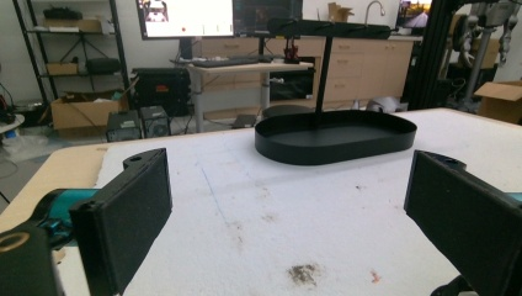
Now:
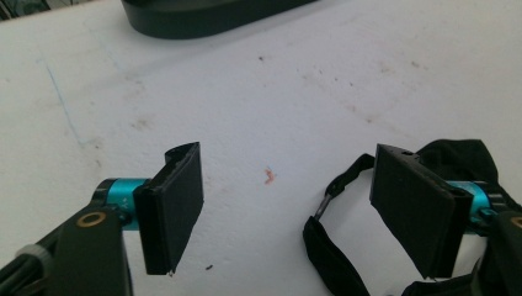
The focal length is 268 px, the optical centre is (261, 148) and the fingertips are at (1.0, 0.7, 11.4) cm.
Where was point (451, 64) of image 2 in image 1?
out of view
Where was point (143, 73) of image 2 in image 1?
[267, 183]
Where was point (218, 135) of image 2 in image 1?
[329, 237]
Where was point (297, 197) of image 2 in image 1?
out of view
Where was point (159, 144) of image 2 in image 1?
[283, 235]
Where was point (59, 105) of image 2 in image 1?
[211, 195]
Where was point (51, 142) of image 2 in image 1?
[206, 218]
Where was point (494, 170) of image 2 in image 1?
out of view
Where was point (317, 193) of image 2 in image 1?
out of view
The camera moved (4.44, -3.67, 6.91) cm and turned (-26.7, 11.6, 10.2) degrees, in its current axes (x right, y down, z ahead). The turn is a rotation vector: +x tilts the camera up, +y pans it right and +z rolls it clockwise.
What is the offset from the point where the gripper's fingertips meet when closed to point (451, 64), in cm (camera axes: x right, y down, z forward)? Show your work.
Match in image 1: out of view, so can't triangulate
Depth by eye: about 25.4 cm
Right of the camera: about 18.2 cm
Down from the camera: about -8.0 cm
Offset = (right, down, depth) - fingertips = (18.2, -8.0, 25.4) - (1.0, 0.7, 11.4) = (17.2, -8.7, 14.0) cm
If I closed now, would that point be between the fingertips? no
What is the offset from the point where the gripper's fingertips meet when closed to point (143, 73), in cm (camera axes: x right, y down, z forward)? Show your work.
Match in image 1: (267, 183)
Lens distortion: small
With the camera's turn undone = (267, 183) rotated by (26.7, -11.6, -10.2) degrees = (205, 58)
Shift in x = 205 - 143 = 62 px
Pixels from centre = 205 - 261 = -56 px
Depth = (focal length * move right - pixels from centre * move ahead) / shift = (268 * 4.44 - (-56) * 6.91) / 62 = (1189.92 - (-386.96)) / 62 = 1576.88 / 62 = 25.4 cm
Right of the camera = (x - centre x) * depth / focal length = (143 - 261) * 25.4 / 268 = -11.2 cm
Down from the camera = (y - centre y) * depth / focal length = (73 - 148) * 25.4 / 268 = -7.1 cm
Offset = (right, down, depth) - fingertips = (-11.2, -7.1, 25.4) - (1.0, 0.7, 11.4) = (-12.2, -7.8, 14.0) cm
If I closed now, would that point be between the fingertips? no
